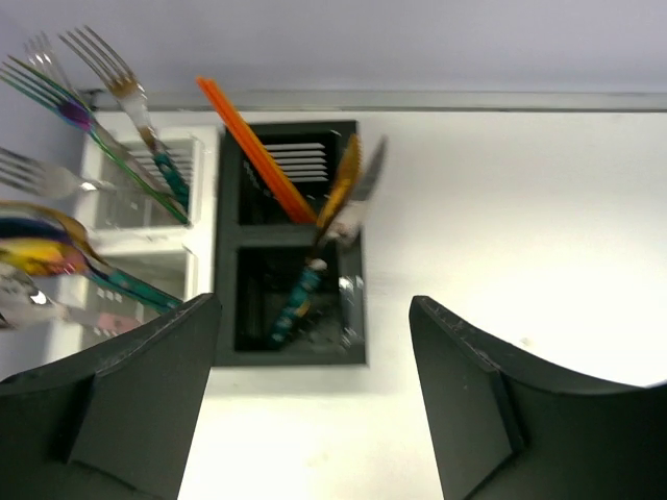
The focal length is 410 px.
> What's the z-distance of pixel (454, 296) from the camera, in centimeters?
41
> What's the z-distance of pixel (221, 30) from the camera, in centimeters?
40
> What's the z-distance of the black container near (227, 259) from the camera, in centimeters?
29
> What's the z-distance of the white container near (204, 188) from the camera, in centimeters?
31
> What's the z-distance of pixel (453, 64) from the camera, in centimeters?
44
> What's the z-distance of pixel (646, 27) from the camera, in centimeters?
38
